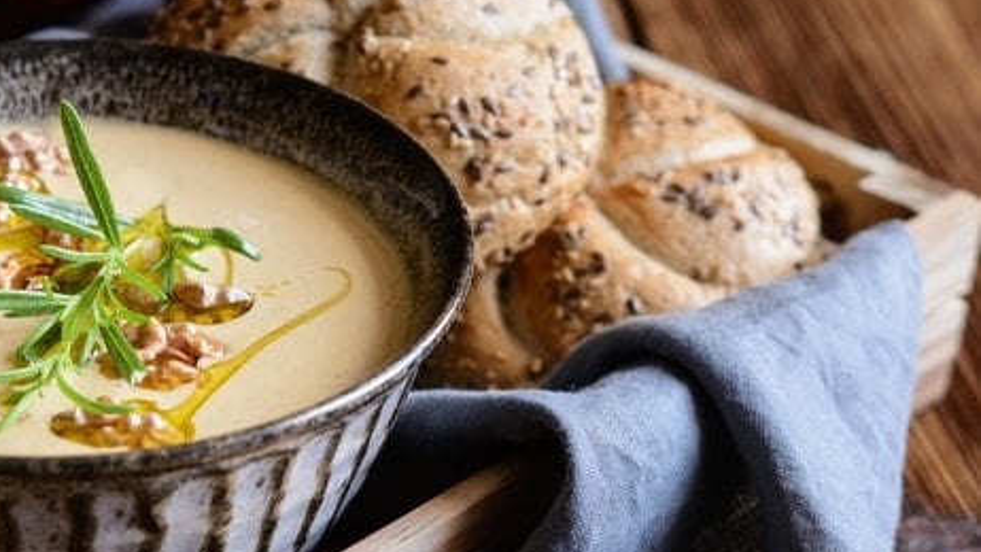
- Let me know the depth of the folded cloth napkin at (x=646, y=506).
- roughly 61.9 cm
- Nearer to camera: the seeded bread roll at (x=419, y=47), or the rosemary sprig in soup at (x=94, y=300)?
- the rosemary sprig in soup
- Along the viewing direction, how far away is the blue-gray ceramic bowl at (x=90, y=512)?
- roughly 54.7 cm
